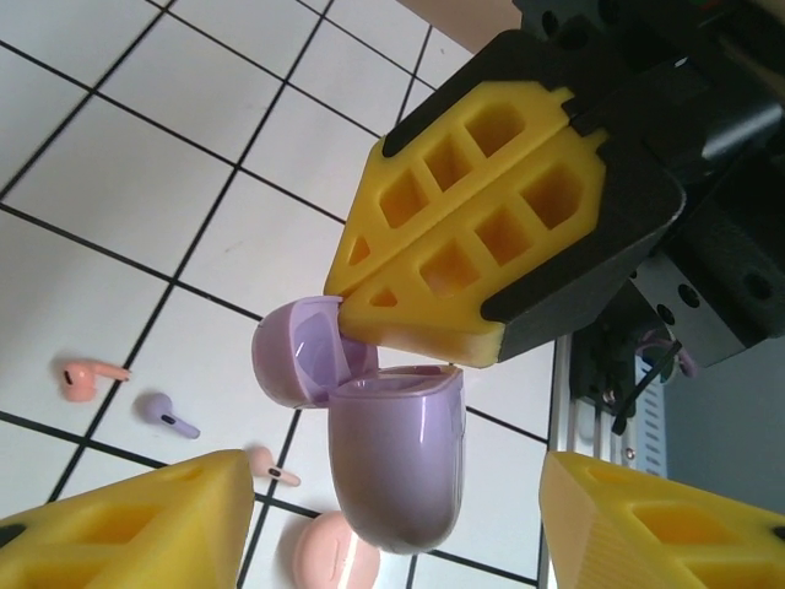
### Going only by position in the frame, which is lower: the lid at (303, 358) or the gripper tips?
the gripper tips

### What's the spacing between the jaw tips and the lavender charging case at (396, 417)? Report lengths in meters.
0.024

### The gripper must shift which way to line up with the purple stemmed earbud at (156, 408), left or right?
left

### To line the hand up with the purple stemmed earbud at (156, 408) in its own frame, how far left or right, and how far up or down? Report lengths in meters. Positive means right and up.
[-0.128, -0.096]

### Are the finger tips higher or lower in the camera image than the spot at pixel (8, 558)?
higher

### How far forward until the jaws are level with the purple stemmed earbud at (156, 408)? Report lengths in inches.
5.3

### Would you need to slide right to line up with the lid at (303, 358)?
no

